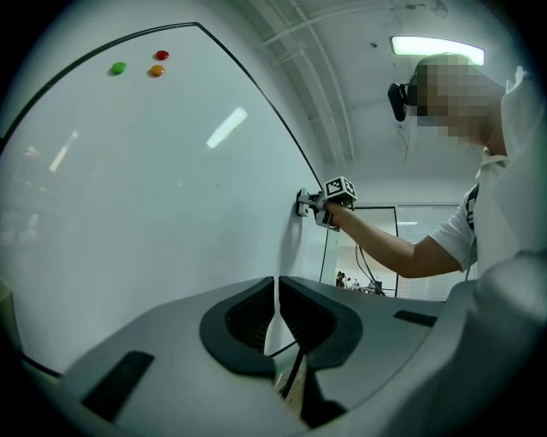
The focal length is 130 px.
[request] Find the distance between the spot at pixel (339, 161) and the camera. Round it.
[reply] Close to 234 cm.
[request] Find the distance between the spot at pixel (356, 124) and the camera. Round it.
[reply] Close to 174 cm.
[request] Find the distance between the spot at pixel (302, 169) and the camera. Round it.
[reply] Close to 58 cm.
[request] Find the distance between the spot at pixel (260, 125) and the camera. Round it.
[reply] Close to 36 cm.
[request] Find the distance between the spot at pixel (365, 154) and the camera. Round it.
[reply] Close to 221 cm.
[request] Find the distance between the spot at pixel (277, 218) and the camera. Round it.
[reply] Close to 41 cm.
